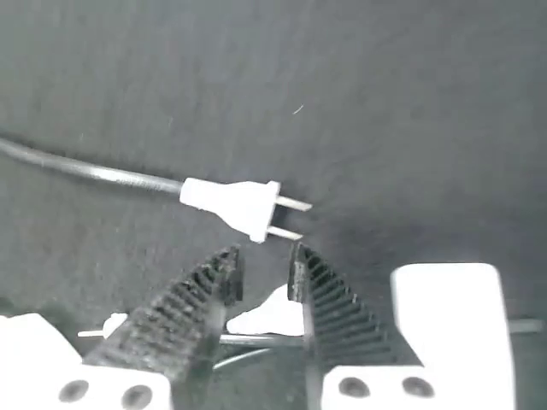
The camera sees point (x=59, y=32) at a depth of 184 mm.
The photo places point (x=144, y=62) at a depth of 176 mm.
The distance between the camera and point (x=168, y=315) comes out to 94 mm.
